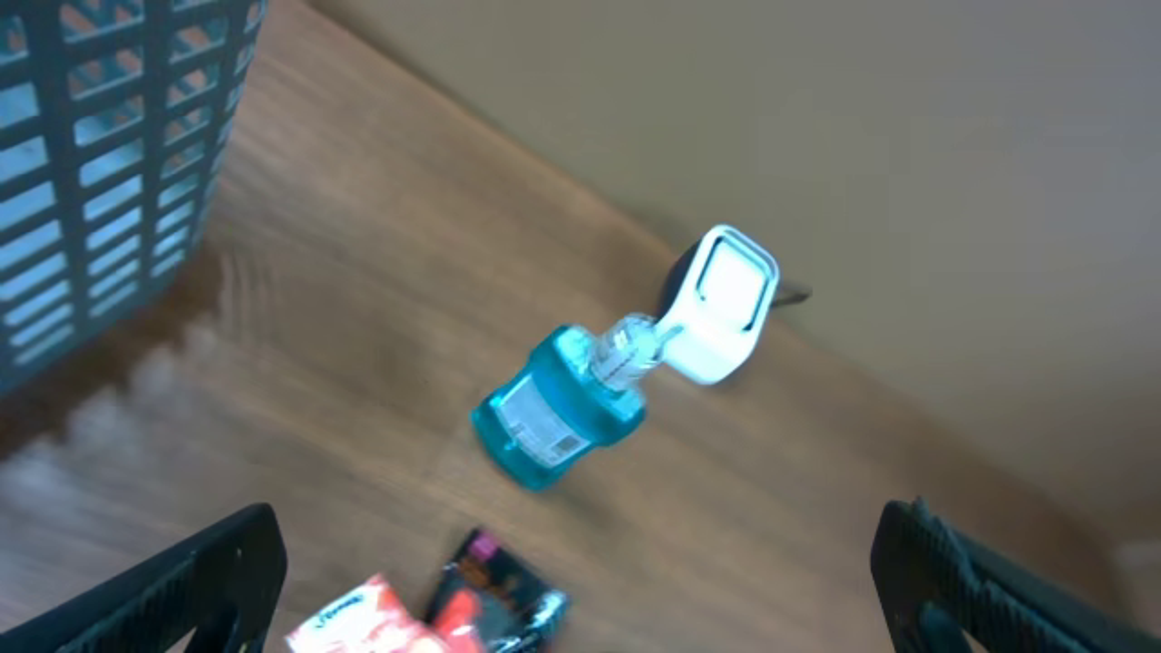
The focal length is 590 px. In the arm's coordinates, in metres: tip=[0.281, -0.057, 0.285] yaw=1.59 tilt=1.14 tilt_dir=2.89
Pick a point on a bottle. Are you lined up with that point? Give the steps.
Bottle: pixel (566, 409)
Where the gripper would land if it went straight down: below the image
Gap right in the image ≈ 0.105 m
Gap up in the image ≈ 0.138 m
Image right, in the arm's axes = (cos(yaw), sin(yaw)) = (cos(1.59), sin(1.59)) = (-0.019, 1.000)
Image up, in the arm's axes = (-sin(yaw), cos(yaw)) = (-1.000, -0.019)
Move = gap right × image right + gap up × image up = 0.105 × (-0.019, 1.000) + 0.138 × (-1.000, -0.019) = (-0.140, 0.102) m
New position = tip + move = (0.281, -0.057) + (-0.140, 0.102) = (0.141, 0.045) m
Length of the move = √((-0.140)² + 0.102²) = 0.173 m
Lined up (within 0.02 m)? 0.173 ≥ 0.02, so no
